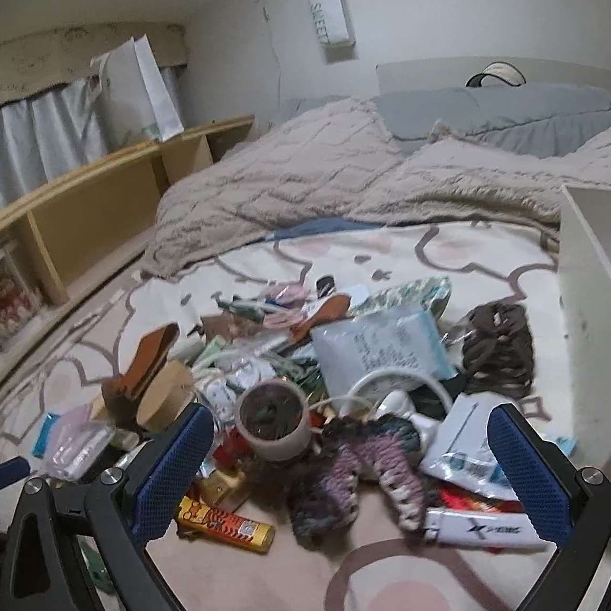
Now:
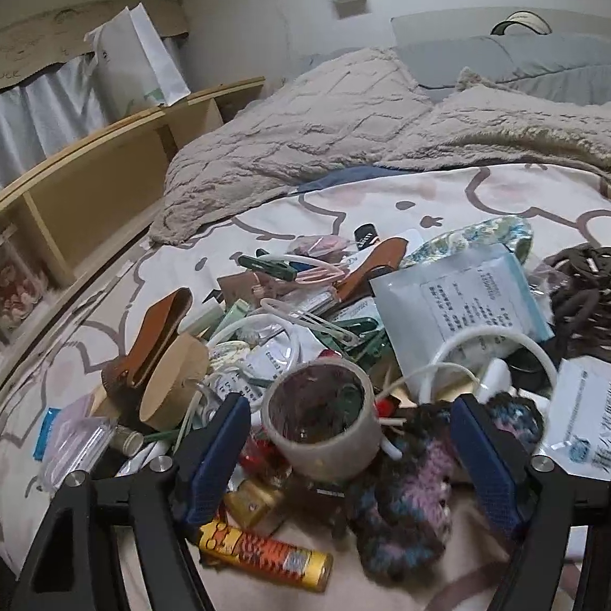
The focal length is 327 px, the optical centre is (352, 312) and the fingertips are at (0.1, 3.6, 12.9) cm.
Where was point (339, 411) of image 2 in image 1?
[284, 417]
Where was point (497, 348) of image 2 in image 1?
[402, 383]
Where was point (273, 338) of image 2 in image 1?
[241, 369]
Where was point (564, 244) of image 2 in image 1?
[488, 298]
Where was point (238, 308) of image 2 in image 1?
[216, 343]
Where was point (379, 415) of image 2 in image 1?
[311, 425]
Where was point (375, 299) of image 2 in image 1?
[313, 344]
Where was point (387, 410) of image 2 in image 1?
[317, 423]
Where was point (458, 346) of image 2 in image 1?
[371, 381]
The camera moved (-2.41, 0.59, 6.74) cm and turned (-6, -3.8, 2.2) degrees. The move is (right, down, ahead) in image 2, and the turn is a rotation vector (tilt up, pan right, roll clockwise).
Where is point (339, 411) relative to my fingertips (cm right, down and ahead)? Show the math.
Same point in image 1: (284, 417)
Lens distortion: too large to triangulate
Estimated depth ≈ 12.9 cm
Right of the camera = (x - centre x) * depth / focal length = (339 - 352) * 12.9 / 327 = -0.5 cm
Down from the camera = (y - centre y) * depth / focal length = (411 - 312) * 12.9 / 327 = 3.9 cm
Offset = (right, down, depth) - fingertips = (-0.5, 3.9, 12.9) - (0.1, 3.6, 12.9) = (-0.6, 0.3, 0.0) cm
Would closing now pinch that exact spot? yes
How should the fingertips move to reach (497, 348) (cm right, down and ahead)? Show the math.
Same point in image 1: (402, 383)
Lens distortion: too large to triangulate
Estimated depth ≈ 16.0 cm
Right of the camera ≈ 7.7 cm
Down from the camera ≈ 1.9 cm
Offset = (right, down, depth) - fingertips = (7.7, 1.9, 16.0) - (0.1, 3.6, 12.9) = (7.6, -1.7, 3.1) cm
Would closing now pinch that exact spot? no
